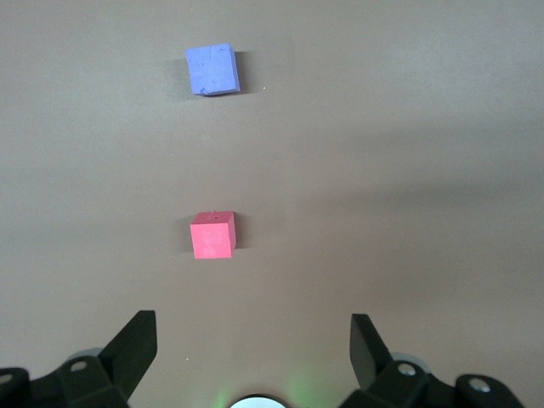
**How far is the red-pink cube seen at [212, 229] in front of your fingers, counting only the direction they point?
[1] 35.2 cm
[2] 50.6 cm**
1

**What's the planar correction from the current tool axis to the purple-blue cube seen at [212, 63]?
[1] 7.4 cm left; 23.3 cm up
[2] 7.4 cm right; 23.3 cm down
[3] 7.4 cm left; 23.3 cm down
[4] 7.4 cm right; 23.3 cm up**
1

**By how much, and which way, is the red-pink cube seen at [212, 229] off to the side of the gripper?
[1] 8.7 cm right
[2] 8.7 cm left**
2

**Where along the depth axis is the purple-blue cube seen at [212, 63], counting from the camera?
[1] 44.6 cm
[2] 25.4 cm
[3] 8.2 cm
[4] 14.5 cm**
1

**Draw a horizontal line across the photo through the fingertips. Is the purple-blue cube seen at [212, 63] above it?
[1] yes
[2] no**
1

